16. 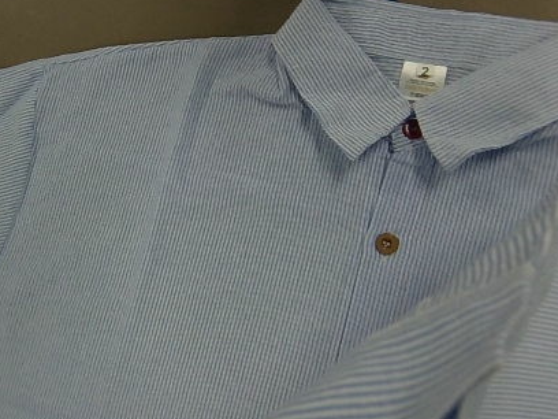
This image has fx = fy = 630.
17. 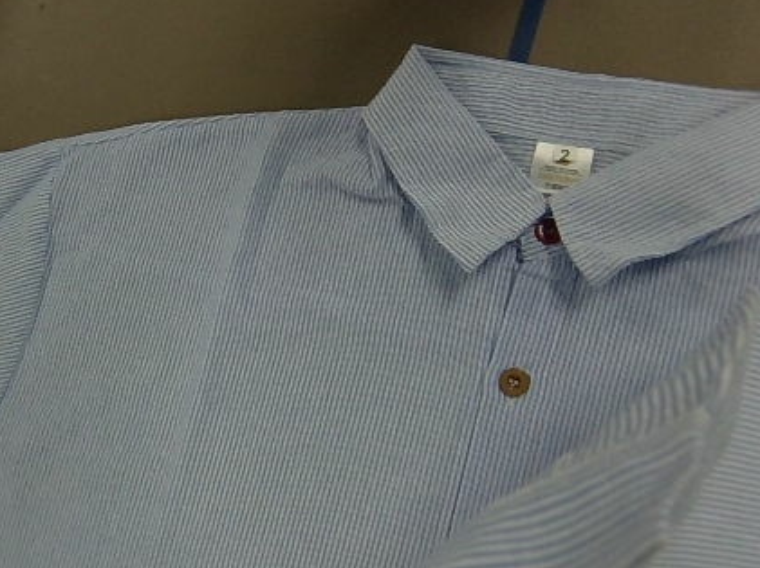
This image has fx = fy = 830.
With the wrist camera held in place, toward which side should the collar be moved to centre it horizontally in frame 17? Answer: left
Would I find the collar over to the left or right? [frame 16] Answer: right
